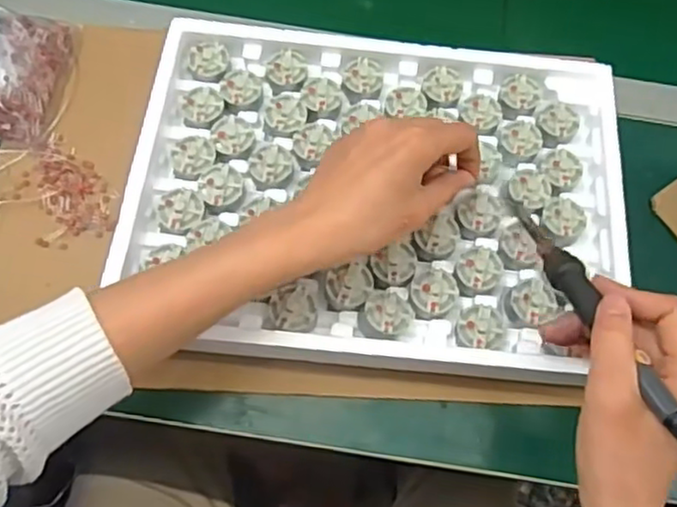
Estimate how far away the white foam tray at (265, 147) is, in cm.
47.6
